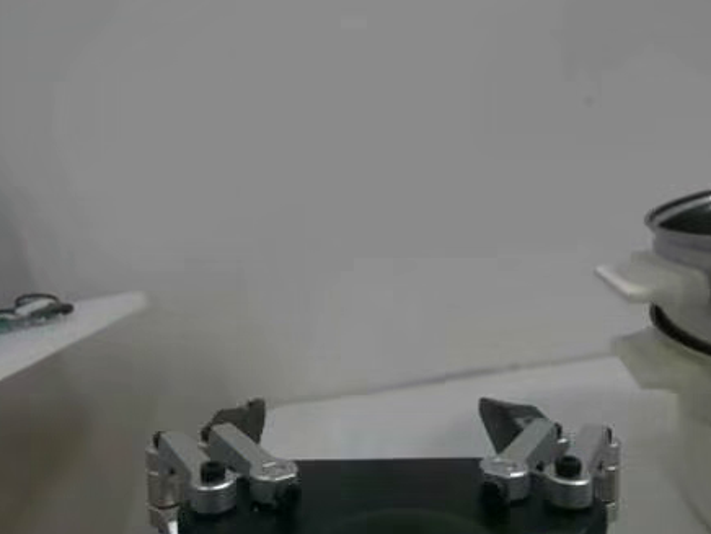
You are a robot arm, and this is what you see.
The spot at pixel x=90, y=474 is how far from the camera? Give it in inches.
32.8 in

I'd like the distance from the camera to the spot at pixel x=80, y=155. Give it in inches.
29.3 in

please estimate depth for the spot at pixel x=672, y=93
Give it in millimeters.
635 mm

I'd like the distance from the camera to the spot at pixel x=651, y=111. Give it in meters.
0.641 m

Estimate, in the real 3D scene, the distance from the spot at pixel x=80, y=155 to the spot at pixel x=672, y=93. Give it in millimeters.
765 mm

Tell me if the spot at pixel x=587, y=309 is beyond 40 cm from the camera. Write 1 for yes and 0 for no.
1

